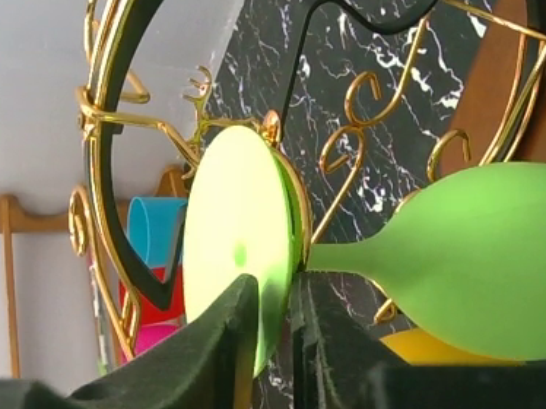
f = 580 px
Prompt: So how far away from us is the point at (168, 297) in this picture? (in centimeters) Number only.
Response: 30.1

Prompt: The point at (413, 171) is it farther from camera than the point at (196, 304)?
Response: Yes.

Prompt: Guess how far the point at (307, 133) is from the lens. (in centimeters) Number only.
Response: 64.1

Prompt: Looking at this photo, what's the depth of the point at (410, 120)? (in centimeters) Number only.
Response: 48.9

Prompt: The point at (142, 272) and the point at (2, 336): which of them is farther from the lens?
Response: point at (2, 336)

